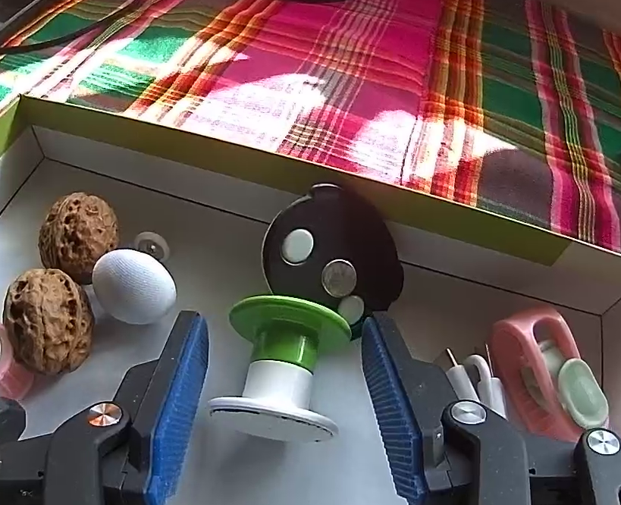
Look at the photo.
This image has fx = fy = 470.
### How far is the green-and-white spool at (280, 365) from me, looking through this camera?
(a) 20cm
(b) 11cm
(c) 34cm
(b)

### How far is the point at (254, 8) to the green-and-white spool at (280, 365)?
(a) 41cm
(b) 13cm
(c) 23cm
(d) 7cm
(c)

### Which is at a greater distance from the camera, the white egg-shaped ball at (133, 286) or the point at (173, 169)?
(a) the point at (173, 169)
(b) the white egg-shaped ball at (133, 286)
(a)

